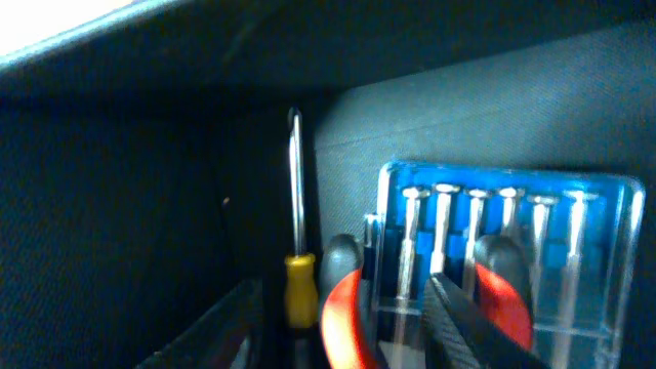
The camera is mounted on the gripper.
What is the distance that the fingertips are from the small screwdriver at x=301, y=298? Close to 23mm.
